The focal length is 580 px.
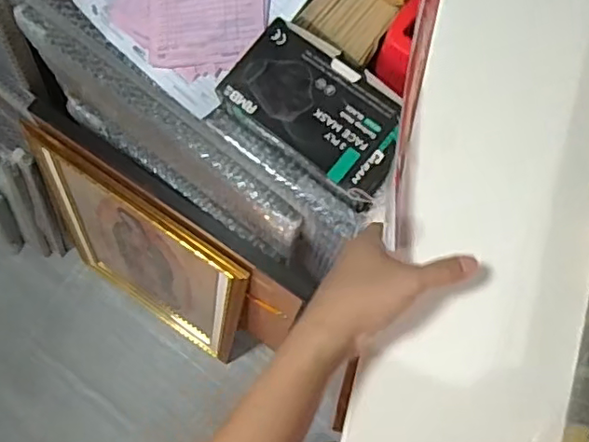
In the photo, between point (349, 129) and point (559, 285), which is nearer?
point (559, 285)

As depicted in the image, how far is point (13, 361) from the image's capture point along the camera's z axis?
4.424 feet

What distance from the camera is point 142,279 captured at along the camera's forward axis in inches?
49.10

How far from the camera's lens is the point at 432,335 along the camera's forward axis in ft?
1.580

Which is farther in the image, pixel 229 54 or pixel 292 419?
pixel 229 54

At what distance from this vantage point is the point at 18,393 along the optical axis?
4.360ft

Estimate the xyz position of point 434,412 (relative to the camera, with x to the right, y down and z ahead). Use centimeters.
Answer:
(10.9, 15.4, 47.2)

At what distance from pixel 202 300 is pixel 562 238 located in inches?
27.96

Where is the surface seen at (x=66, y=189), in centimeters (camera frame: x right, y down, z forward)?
(-40.8, -5.5, 100.1)

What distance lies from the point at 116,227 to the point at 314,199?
0.562 metres

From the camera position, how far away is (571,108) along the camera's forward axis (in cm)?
53.5

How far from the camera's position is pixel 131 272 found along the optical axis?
1244mm

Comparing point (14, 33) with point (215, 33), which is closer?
point (215, 33)

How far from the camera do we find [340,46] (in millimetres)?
611

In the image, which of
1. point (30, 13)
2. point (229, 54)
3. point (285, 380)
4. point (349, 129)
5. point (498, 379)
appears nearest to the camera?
point (285, 380)

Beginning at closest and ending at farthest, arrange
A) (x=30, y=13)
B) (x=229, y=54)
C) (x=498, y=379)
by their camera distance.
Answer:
(x=498, y=379)
(x=229, y=54)
(x=30, y=13)

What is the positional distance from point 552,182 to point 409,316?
0.555 feet

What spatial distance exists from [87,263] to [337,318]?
1.074 metres

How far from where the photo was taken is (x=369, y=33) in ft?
1.990

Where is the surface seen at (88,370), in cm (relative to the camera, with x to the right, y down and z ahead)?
(-50.4, 36.4, 133.8)

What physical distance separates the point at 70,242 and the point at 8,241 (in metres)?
0.188

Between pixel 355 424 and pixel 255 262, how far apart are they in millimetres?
383

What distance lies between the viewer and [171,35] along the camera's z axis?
25.97 inches
